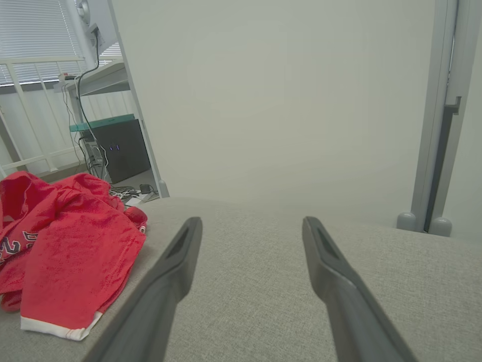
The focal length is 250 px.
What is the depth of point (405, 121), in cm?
52.4
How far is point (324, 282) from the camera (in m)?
0.08
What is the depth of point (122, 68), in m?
1.14
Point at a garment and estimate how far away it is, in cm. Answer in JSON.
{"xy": [56, 241], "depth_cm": 27.3}
